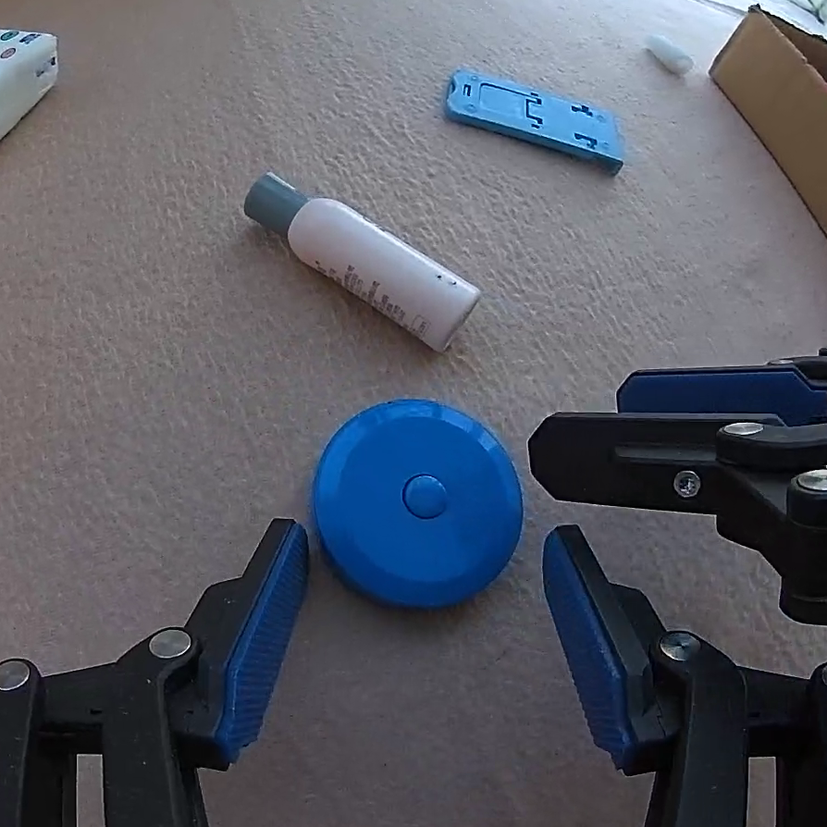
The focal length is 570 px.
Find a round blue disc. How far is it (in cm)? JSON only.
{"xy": [414, 501], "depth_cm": 12.0}
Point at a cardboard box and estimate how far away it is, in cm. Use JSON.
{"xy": [764, 75], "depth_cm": 26.6}
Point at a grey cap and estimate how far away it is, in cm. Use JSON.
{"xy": [271, 204], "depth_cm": 14.8}
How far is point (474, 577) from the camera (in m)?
0.117
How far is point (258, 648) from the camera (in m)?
0.080
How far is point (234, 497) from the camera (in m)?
0.126
